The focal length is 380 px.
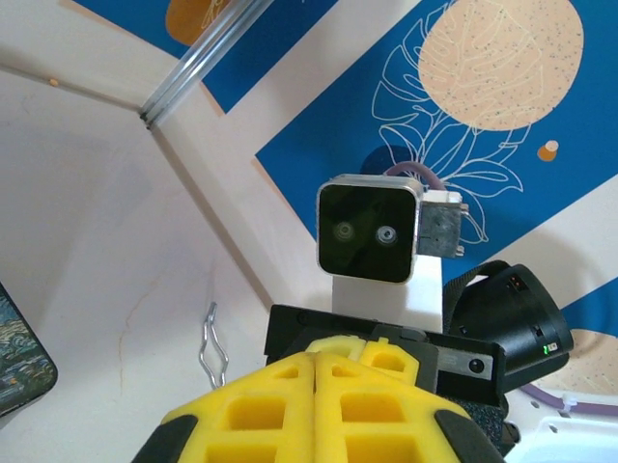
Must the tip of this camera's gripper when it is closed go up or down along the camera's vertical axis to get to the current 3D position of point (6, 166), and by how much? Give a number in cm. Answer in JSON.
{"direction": "up", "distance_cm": 10.9}

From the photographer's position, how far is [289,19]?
2.420 feet

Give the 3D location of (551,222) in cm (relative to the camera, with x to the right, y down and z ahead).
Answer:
(38.3, -1.1, 59.6)

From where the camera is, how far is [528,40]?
0.59 m

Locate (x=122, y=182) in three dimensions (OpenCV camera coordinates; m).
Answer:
(-0.294, -0.073, 0.591)

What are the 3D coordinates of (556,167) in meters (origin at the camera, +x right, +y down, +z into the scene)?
(0.387, -0.097, 0.590)

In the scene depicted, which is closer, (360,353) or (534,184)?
(360,353)

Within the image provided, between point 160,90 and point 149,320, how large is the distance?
1.823ft

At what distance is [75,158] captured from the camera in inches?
21.41

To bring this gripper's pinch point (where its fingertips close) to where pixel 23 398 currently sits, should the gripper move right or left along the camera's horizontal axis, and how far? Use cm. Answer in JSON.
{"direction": "left", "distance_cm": 18.2}

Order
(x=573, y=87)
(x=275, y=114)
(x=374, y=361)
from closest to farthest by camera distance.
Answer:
(x=374, y=361), (x=573, y=87), (x=275, y=114)

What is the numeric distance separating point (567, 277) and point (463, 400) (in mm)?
554

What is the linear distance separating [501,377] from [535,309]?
0.240 feet

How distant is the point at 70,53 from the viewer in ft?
2.06

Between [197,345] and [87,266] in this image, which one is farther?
[197,345]

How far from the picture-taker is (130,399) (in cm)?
38.2

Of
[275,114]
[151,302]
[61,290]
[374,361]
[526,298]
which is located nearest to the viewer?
[374,361]

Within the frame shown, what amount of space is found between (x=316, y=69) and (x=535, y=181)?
0.43 m

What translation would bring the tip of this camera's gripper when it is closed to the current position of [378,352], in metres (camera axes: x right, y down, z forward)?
(0.022, 0.008, 0.039)

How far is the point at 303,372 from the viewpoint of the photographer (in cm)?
7.9

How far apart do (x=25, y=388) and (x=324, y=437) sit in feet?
0.88

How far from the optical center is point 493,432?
0.470 ft

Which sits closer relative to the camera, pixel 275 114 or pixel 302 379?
pixel 302 379

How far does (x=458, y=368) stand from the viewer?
0.516ft

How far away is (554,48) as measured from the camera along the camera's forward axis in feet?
1.91

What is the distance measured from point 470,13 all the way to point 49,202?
687 millimetres

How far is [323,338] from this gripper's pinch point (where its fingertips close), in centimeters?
5.4
